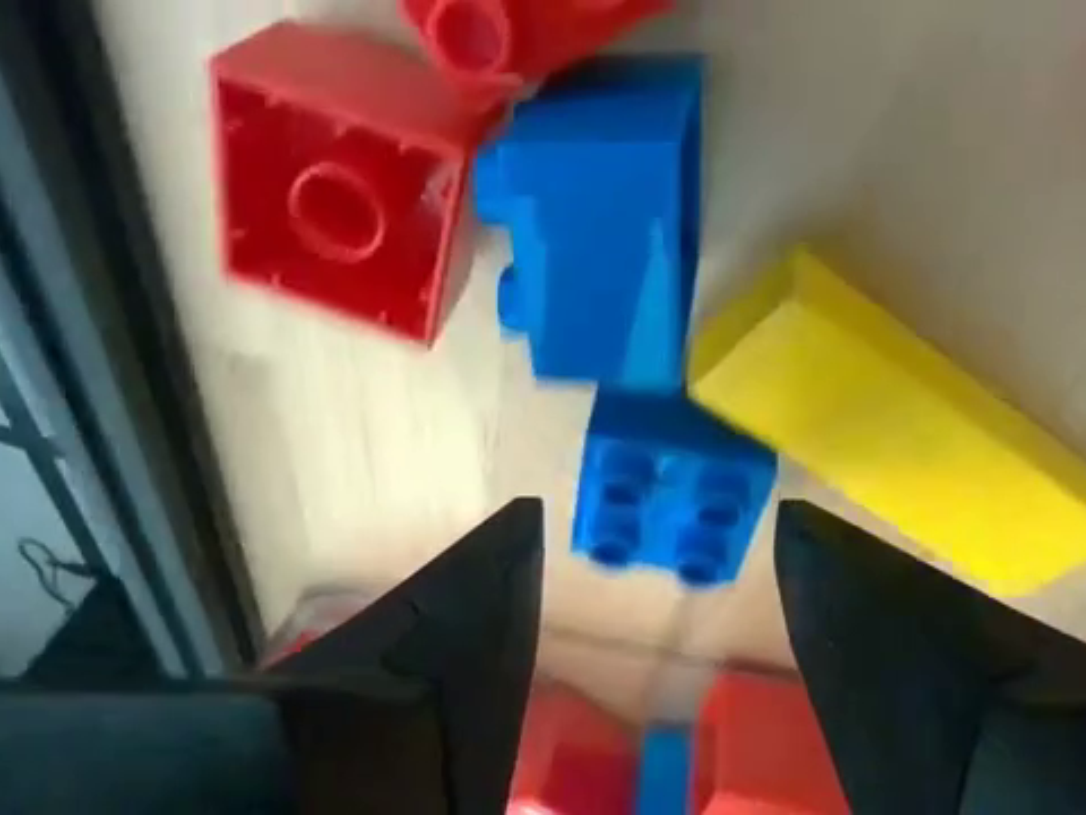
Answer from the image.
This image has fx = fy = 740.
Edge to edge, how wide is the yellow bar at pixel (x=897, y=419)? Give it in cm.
2.6 cm
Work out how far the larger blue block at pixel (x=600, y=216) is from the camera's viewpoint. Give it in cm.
7.5 cm
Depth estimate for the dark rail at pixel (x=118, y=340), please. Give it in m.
0.129 m
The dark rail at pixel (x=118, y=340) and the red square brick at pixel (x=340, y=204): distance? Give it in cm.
6.1 cm
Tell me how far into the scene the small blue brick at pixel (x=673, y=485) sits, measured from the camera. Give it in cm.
11.5 cm
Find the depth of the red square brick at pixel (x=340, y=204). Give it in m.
0.098 m
